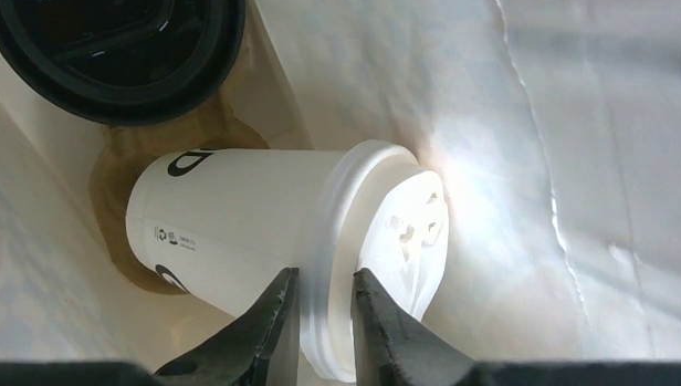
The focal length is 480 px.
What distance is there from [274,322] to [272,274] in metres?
0.060

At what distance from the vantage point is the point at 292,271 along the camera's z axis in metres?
0.138

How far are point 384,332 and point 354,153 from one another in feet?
0.266

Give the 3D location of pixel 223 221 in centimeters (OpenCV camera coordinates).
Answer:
(-4.4, 1.1, 17.9)

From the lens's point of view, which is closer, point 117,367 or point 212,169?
point 117,367

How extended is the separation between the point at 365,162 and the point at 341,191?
1.4cm

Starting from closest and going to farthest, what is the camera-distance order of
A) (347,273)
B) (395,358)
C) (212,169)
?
(395,358)
(347,273)
(212,169)

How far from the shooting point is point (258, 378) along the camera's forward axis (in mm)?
68

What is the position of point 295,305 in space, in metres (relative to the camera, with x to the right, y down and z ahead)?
(-0.012, 0.031, 0.129)

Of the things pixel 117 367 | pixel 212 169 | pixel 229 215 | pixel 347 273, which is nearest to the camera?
pixel 117 367

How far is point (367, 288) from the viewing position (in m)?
0.123

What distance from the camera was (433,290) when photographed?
0.199 m

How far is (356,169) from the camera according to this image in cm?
15.5

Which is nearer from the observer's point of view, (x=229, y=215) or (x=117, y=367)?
(x=117, y=367)

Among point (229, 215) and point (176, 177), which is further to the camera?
point (176, 177)

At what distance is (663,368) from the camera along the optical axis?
33mm

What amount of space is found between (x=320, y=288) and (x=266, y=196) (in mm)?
44

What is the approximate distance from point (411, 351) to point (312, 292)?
0.214 feet

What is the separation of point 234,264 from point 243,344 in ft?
0.289

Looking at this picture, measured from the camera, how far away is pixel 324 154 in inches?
6.99

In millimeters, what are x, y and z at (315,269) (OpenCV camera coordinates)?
(-8, 23, 144)

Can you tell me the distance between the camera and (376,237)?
0.504 ft

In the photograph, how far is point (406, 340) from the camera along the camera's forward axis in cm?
8.8
